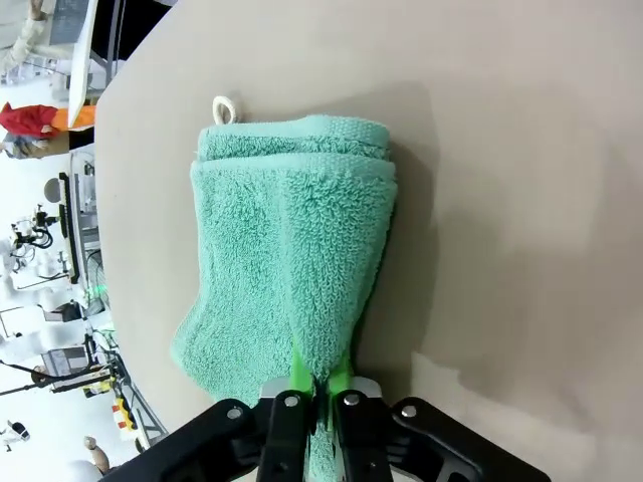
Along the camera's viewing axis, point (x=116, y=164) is 48.3 centimetres out.
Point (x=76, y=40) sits 104.1 centimetres from the camera.
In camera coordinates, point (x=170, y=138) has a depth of 29.9 centimetres.
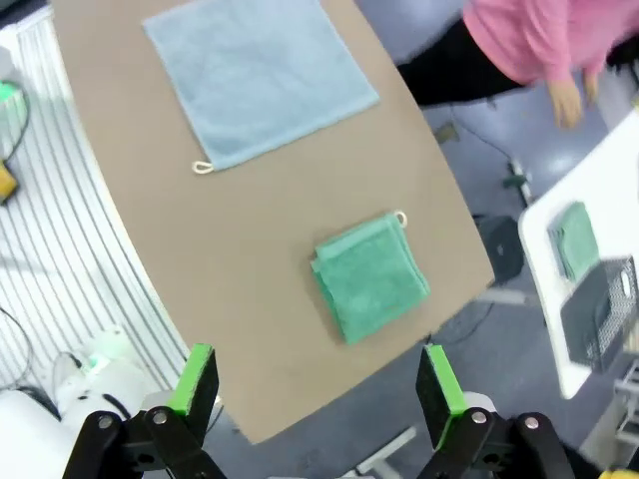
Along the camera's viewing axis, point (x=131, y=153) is 52.0 centimetres out.
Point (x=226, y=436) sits 139.4 centimetres from the camera.
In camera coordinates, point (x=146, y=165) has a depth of 52.8 centimetres.
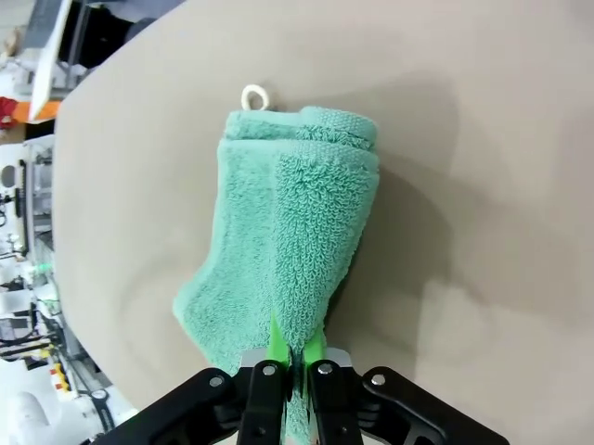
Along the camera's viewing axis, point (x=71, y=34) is 110.9 centimetres out.
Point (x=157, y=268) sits 35.2 centimetres from the camera.
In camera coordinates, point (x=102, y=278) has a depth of 48.9 centimetres.
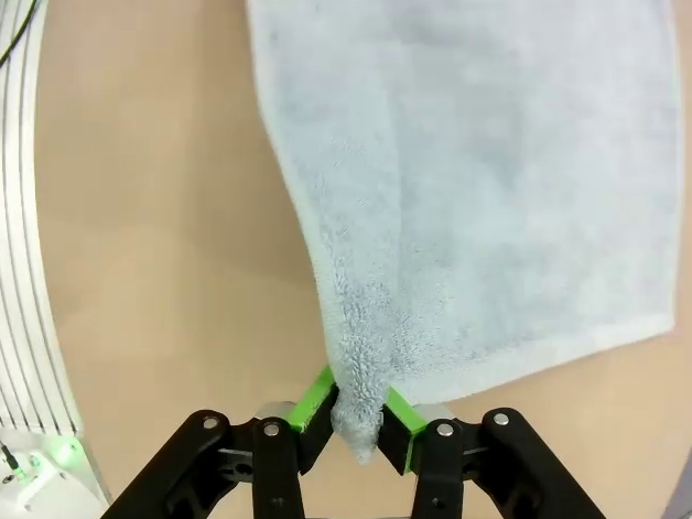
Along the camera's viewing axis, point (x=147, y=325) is 22.6 centimetres out.
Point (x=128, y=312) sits 22.4 centimetres from the camera.
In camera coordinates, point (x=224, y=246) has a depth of 22.2 centimetres.
